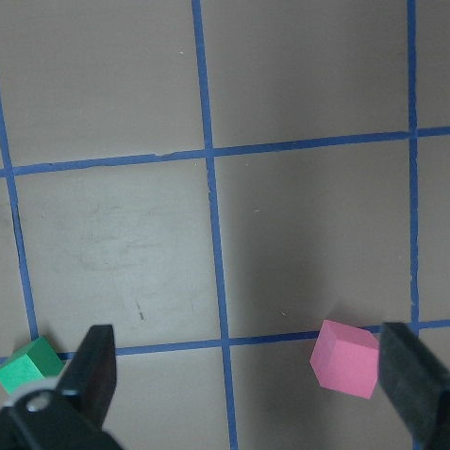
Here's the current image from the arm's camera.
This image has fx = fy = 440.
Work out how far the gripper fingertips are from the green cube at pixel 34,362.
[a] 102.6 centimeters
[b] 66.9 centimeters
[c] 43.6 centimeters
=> c
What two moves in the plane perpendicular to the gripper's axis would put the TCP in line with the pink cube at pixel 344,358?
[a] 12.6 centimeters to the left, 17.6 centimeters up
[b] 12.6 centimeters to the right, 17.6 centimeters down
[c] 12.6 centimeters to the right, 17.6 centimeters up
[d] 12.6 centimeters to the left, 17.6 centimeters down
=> b
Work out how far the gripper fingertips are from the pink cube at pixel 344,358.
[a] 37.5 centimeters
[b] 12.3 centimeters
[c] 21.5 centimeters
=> a
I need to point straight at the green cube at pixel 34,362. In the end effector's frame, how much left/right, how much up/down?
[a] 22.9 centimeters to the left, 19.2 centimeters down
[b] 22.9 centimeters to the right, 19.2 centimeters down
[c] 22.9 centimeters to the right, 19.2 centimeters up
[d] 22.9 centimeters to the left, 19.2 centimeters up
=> a
